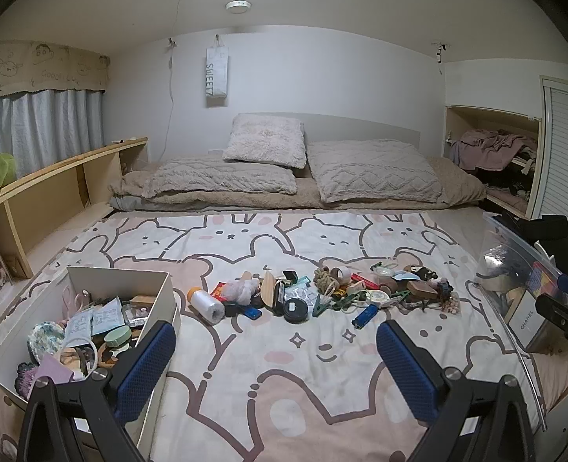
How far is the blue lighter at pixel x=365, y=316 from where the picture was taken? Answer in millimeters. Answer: 433 mm.
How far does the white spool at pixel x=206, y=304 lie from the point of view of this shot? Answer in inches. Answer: 16.6 in.
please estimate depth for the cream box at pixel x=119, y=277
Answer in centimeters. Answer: 37.1 cm.
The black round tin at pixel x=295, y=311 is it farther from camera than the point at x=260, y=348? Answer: Yes.
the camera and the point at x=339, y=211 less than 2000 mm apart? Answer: Yes.
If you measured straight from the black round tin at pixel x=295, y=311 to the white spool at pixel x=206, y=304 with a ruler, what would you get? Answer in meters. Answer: 0.168 m.
